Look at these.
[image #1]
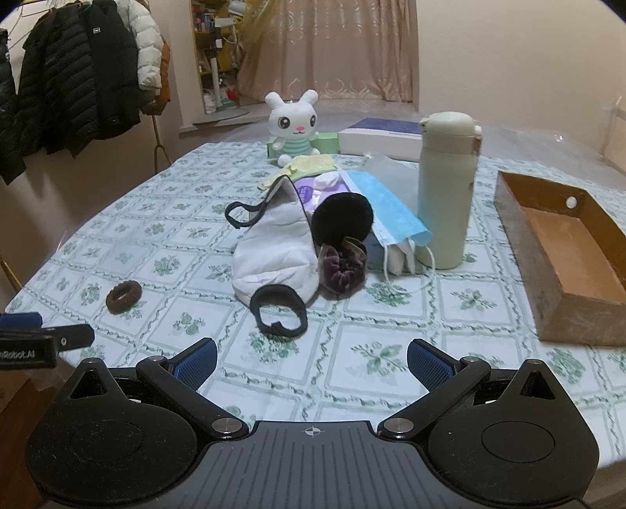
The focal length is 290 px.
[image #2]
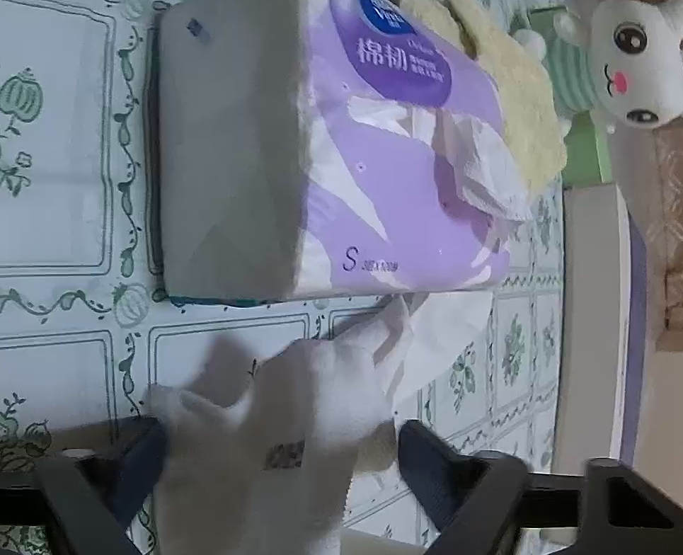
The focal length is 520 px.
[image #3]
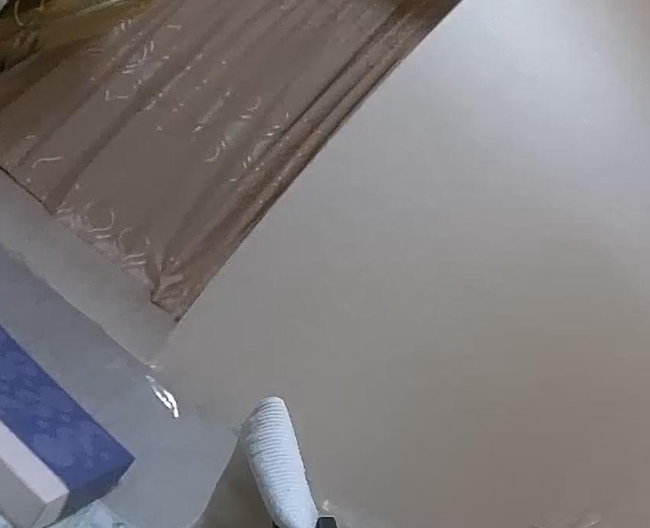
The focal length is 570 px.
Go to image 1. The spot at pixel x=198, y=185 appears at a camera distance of 24.1 inches.
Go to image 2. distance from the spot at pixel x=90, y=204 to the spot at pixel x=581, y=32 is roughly 16.3 inches
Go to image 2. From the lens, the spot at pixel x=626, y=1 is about 13.4 inches away.
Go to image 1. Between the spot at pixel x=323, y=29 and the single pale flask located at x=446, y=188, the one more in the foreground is the single pale flask located at x=446, y=188.
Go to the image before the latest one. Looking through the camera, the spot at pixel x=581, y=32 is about 14.7 inches away.
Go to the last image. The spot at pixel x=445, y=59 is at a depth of 58.5 inches.
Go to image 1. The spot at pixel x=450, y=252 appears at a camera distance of 12.7 inches.
